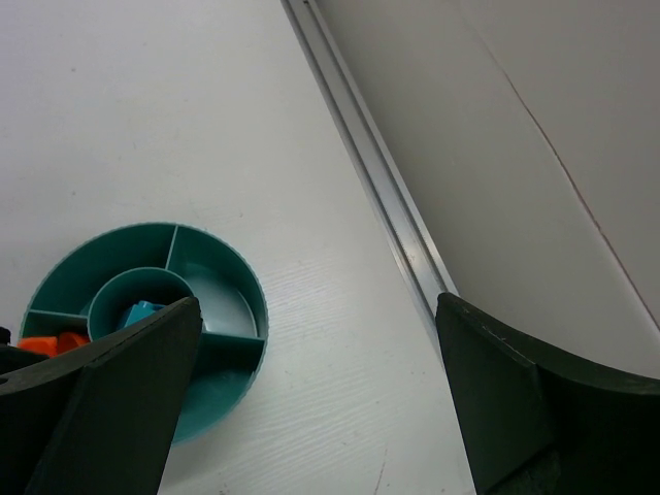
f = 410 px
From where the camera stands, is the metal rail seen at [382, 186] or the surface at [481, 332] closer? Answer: the surface at [481, 332]
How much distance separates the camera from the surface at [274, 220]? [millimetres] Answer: It's 414 mm away.
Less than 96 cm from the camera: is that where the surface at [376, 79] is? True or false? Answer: true
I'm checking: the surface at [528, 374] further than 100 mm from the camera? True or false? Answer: false
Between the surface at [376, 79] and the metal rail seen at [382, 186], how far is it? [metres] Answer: They're about 0.142 m apart.
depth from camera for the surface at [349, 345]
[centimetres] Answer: About 38.1 cm from the camera.
